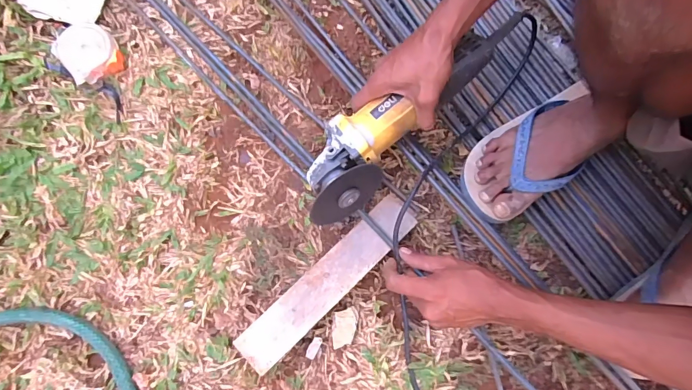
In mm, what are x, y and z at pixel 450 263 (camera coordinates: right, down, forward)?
(124, 81, 469)

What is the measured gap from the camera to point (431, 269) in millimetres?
479

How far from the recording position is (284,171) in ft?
1.909

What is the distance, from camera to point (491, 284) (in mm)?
444

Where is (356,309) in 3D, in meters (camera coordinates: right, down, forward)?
(0.014, 0.154, 0.535)

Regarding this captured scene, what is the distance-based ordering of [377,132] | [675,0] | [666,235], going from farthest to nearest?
[666,235]
[377,132]
[675,0]

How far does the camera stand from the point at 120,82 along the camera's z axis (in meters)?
0.585

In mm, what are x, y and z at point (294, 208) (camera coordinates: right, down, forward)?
(-75, 19, 575)

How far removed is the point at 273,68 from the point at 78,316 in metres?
0.456

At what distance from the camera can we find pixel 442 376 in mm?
513

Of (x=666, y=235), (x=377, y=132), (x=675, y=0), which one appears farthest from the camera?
(x=666, y=235)

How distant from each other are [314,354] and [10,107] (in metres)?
0.556

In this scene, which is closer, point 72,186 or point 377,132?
point 377,132

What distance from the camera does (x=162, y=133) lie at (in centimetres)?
58.2

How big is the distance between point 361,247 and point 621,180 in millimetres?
374

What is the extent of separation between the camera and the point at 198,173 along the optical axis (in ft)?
1.900

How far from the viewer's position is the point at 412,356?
0.516 metres

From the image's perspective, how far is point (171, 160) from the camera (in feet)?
1.899

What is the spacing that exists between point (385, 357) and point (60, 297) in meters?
0.465

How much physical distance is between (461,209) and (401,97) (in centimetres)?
16.1

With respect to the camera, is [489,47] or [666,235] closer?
[489,47]

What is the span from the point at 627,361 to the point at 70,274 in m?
0.687

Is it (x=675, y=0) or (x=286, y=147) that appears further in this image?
(x=286, y=147)
